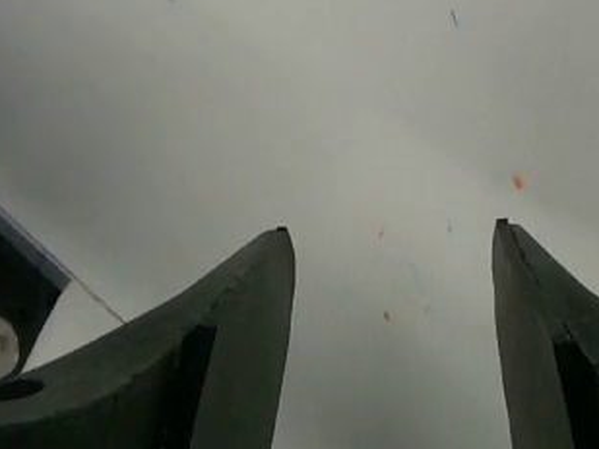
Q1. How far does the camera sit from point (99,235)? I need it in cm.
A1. It's 35.6 centimetres away.

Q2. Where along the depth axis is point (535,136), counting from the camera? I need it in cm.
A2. Estimated at 25.6 centimetres.

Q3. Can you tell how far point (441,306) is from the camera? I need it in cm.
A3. It's roughly 27.4 centimetres from the lens.

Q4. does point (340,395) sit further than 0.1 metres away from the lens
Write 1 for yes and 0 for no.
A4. 1

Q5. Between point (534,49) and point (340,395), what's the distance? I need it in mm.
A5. The distance is about 146 millimetres.

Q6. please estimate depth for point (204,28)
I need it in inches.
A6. Roughly 13.0 inches.

